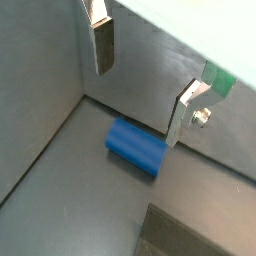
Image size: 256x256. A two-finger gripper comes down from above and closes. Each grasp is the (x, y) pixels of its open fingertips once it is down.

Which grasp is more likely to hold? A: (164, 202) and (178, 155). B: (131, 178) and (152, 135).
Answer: B

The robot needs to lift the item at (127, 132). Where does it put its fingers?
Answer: [[115, 171], [137, 125]]

